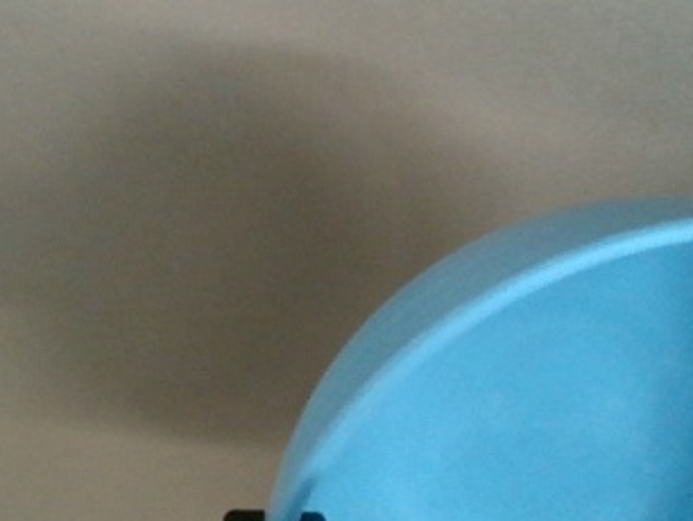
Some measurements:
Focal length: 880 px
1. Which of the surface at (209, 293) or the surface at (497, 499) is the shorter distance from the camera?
the surface at (497, 499)
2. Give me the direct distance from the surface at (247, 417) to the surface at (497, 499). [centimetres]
around 12.8 centimetres
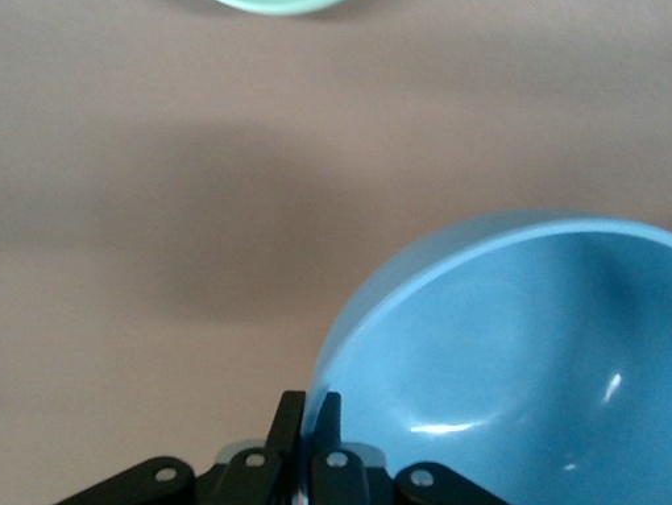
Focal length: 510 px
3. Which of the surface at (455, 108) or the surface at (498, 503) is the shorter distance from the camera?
the surface at (498, 503)
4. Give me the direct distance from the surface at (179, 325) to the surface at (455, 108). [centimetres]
around 24.0 centimetres
